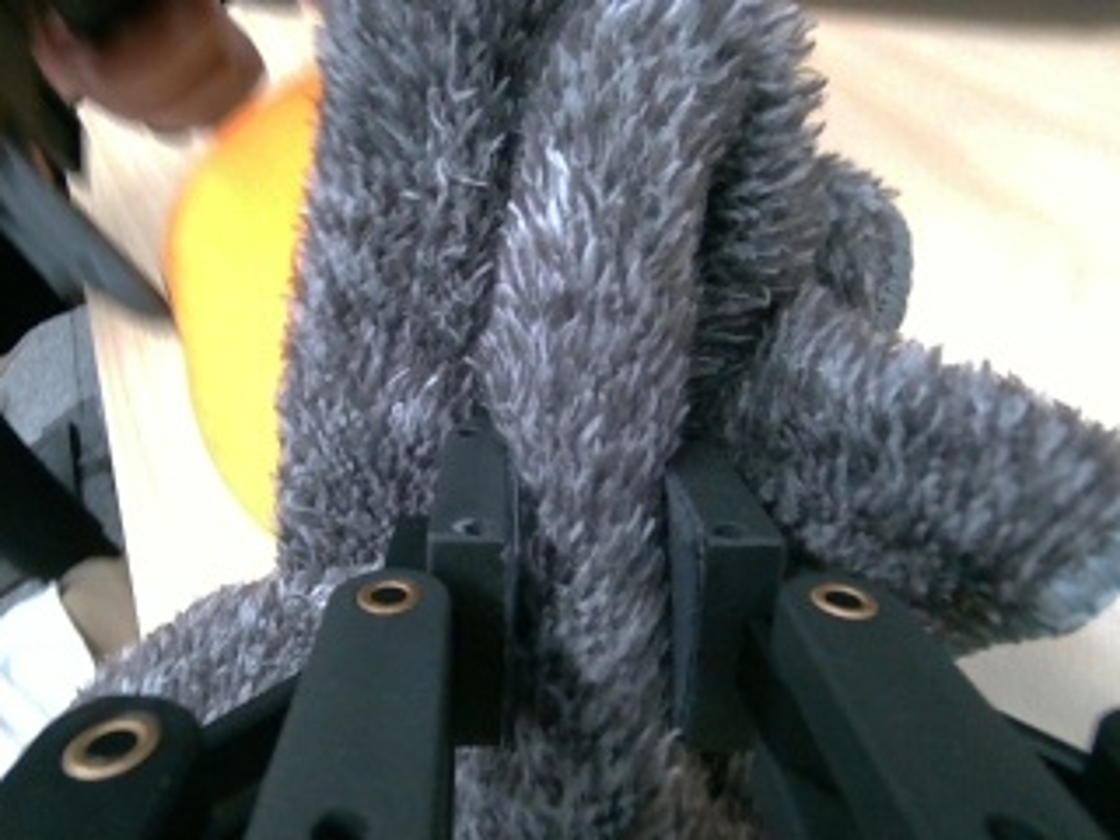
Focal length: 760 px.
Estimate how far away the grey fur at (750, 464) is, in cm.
8.0
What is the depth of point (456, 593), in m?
0.072
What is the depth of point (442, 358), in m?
0.091
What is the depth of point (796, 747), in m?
0.064
